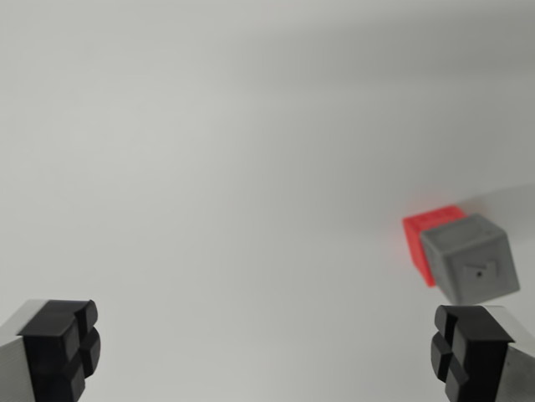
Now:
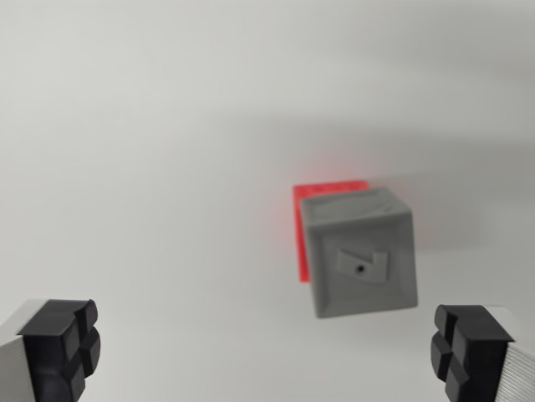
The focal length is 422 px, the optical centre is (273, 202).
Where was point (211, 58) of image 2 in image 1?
[332, 147]
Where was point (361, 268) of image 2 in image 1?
[479, 273]
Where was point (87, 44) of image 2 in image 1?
[248, 157]
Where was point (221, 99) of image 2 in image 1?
[342, 172]
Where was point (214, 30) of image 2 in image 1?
[331, 129]
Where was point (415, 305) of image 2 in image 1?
[518, 289]
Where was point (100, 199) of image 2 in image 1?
[269, 255]
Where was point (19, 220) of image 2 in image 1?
[217, 280]
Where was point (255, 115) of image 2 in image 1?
[367, 178]
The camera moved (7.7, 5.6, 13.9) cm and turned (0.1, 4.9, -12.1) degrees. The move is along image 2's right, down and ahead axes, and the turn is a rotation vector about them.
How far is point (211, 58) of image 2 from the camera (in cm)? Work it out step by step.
Same point in image 1: (332, 147)
Lens distortion: small
With the camera's turn undone = (332, 147) rotated by (-0.1, -4.9, 12.1) degrees = (306, 158)
Parallax in y = 158 - 58 = 100 px
Pixels from centre = 158 - 202 = -44 px
Depth = (focal length * move down - pixels from centre * move ahead) / parallax = (422 * 5.6 - (-44) * 13.9) / 100 = (2363.2 - (-611.6)) / 100 = 2974.8 / 100 = 29.7 cm
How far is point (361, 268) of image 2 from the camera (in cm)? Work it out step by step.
Same point in image 1: (479, 273)
Lens distortion: small
With the camera's turn undone = (479, 273) rotated by (-0.1, -4.9, 12.1) degrees = (418, 308)
Parallax in x = 418 - 361 = 57 px
Pixels from centre = 418 - 273 = 145 px
Depth = (focal length * move right - pixels from centre * move ahead) / parallax = (422 * 7.7 - 145 * 13.9) / 57 = (3249.4 - 2015.5) / 57 = 1233.9 / 57 = 21.6 cm
